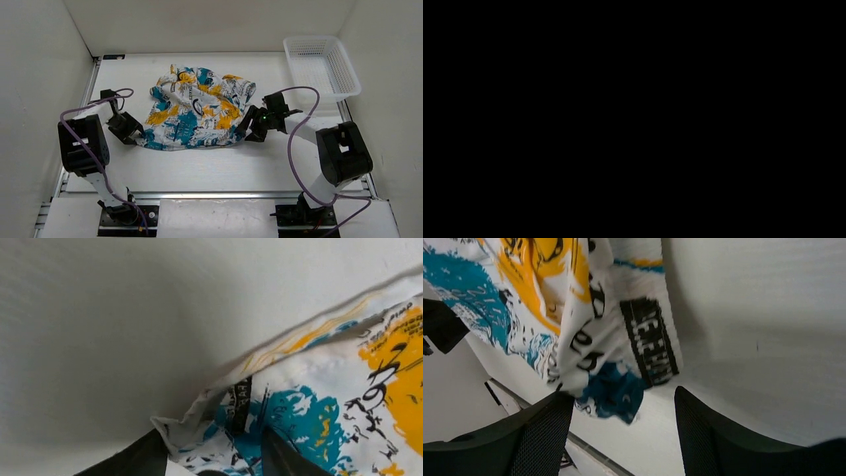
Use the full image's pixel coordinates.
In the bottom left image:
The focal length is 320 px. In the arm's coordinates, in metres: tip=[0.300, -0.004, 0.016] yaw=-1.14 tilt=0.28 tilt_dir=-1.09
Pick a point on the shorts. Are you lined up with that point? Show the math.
Shorts: at (312, 414)
Spot straight below the gripper: (212, 436)
Error right in the picture ≈ 0.045 m
Error up in the picture ≈ 0.011 m
Picture right, in the arm's axes = (cos(yaw), sin(yaw)) = (cos(-1.14), sin(-1.14)) = (0.418, -0.909)
Picture up, in the arm's axes = (-sin(yaw), cos(yaw)) = (0.909, 0.418)
Move = error right * picture right + error up * picture up = 0.045 * (0.418, -0.909) + 0.011 * (0.909, 0.418) = (0.029, -0.036) m
New position = tip + move = (0.300, -0.004) + (0.029, -0.036) = (0.329, -0.040) m
Length of the move = sqrt(0.029^2 + (-0.036)^2) = 0.046 m
Lined up (within 0.02 m)? 0.046 >= 0.02, so no
